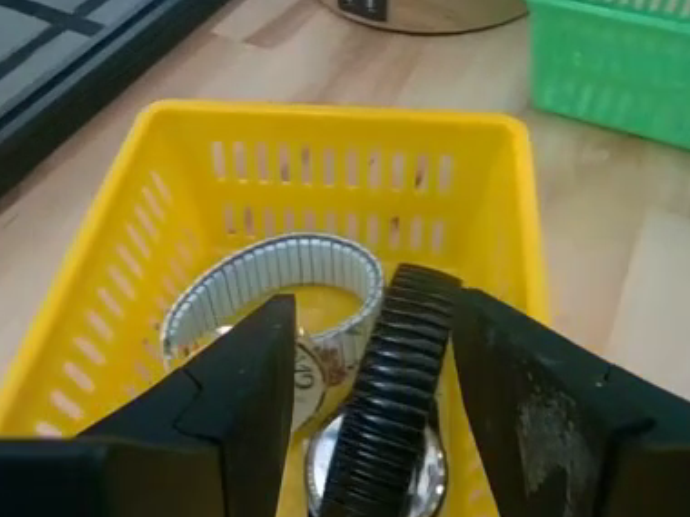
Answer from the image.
Input: Facing the lens head-on, would the yellow bin seen at (x=236, y=173) be off to your left or right?
Output: right
Input: If the yellow bin seen at (x=236, y=173) were pushed a little toward the right edge of the frame, would it get farther from the centre?
Output: no
